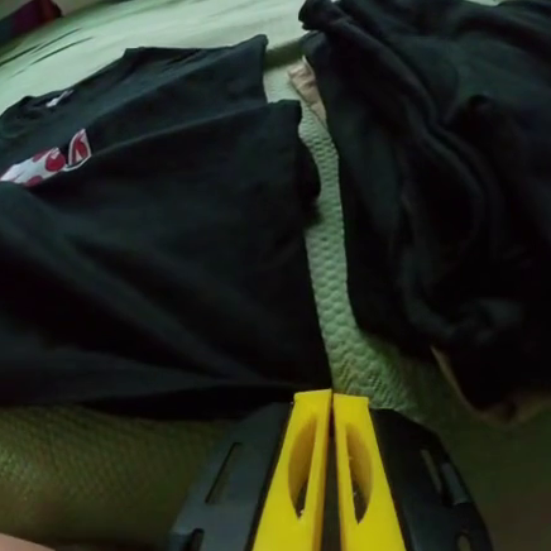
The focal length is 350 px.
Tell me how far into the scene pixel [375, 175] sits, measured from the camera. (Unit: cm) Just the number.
16.1

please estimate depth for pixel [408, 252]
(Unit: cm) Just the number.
12.8

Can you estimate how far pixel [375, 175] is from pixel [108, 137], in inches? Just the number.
9.8

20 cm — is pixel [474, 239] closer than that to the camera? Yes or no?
Yes

